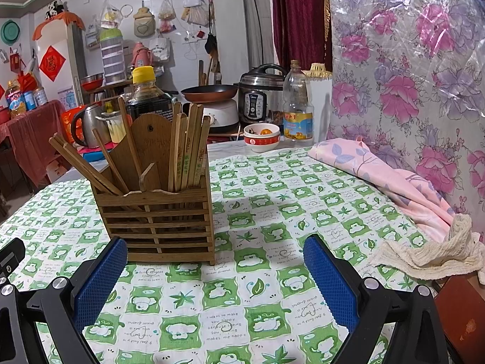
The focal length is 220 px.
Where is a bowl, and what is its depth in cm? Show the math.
Position in the image: (260, 144)
Opposite edges: (244, 137), (279, 137)
Apparent size = 279 - 244 = 35 px
Actual size: about 11.1 cm
Depth = focal length * actual size / apparent size = 220 * 11.1 / 35 = 69.8 cm
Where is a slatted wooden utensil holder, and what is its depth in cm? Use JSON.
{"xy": [176, 229], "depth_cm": 26.0}
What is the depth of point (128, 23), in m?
1.82
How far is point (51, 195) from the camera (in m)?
0.53
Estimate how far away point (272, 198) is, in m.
0.41
